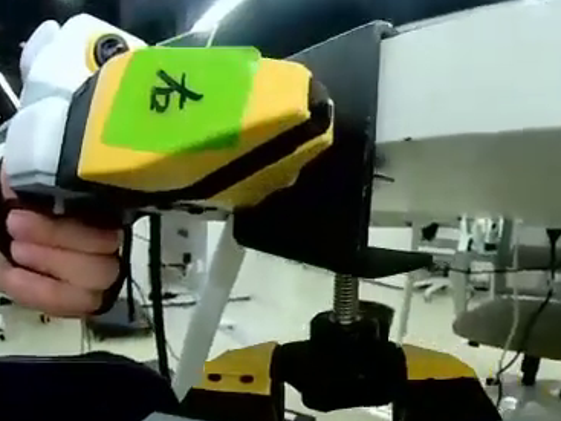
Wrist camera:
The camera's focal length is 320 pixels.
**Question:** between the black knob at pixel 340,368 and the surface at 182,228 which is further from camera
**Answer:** the surface at 182,228

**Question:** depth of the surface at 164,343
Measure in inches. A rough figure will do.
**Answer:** approx. 36 inches

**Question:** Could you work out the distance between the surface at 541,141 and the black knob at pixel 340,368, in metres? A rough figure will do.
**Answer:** approx. 0.08 metres

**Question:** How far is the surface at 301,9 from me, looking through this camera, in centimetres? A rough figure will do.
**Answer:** approx. 312 centimetres

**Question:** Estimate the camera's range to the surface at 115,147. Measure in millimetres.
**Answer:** approx. 55 millimetres

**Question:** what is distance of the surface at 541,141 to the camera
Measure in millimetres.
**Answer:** approx. 40 millimetres

